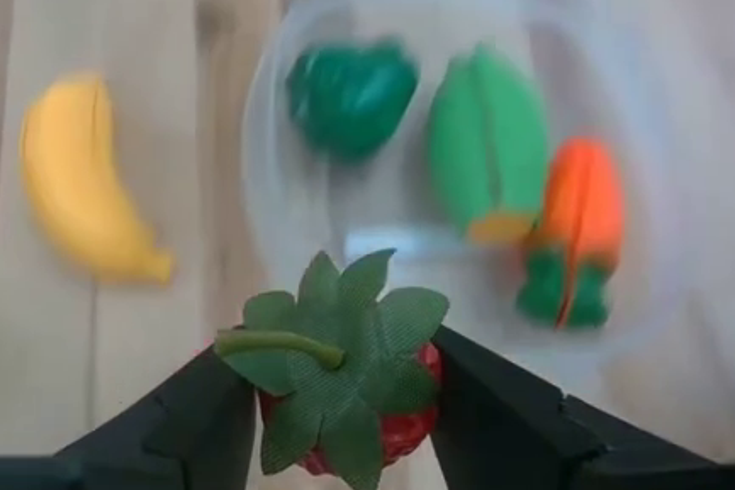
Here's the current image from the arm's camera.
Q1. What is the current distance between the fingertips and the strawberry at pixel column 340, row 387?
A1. About 0.024 m

